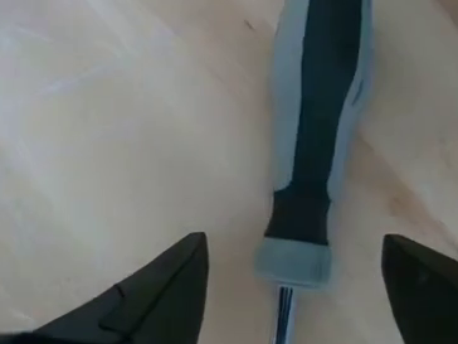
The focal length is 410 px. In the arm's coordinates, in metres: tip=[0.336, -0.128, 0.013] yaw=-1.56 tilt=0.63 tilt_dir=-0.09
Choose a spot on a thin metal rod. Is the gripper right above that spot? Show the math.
Thin metal rod: pixel (283, 328)
Spot straight below the gripper: (298, 253)
Gap right in the image ~ -0.002 m
Gap up in the image ~ -0.020 m
Image right, in the arm's axes = (cos(yaw), sin(yaw)) = (cos(-1.56), sin(-1.56)) = (0.011, -1.000)
Image up, in the arm's axes = (-sin(yaw), cos(yaw)) = (1.000, 0.011)
Move = gap right * image right + gap up * image up = -0.002 * (0.011, -1.000) + (-0.020) * (1.000, 0.011) = (-0.020, 0.002) m
New position = tip + move = (0.336, -0.128) + (-0.020, 0.002) = (0.316, -0.126) m
Distance to move = sqrt((-0.020)**2 + 0.002**2) = 0.02010 m
Lined up (within 0.02 m)? 0.02010 >= 0.02, so no
